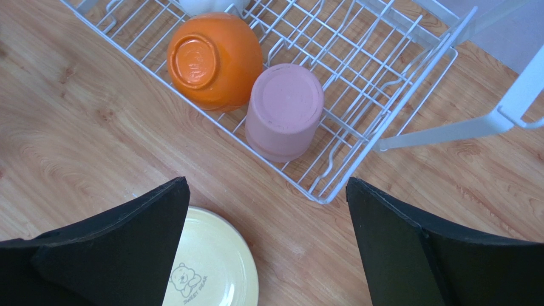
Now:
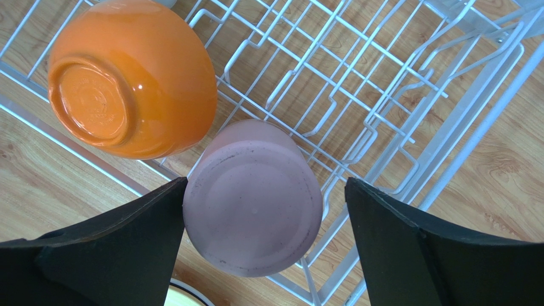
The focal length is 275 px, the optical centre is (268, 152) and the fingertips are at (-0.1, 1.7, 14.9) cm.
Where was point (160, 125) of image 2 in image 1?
[226, 83]
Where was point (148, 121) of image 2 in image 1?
[222, 77]
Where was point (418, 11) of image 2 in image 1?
[391, 35]
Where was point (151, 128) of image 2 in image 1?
[222, 83]
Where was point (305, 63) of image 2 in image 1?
[318, 60]
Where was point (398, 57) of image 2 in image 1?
[379, 60]
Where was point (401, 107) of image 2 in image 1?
[383, 94]
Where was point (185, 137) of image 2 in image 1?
[237, 96]
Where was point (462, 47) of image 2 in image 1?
[422, 59]
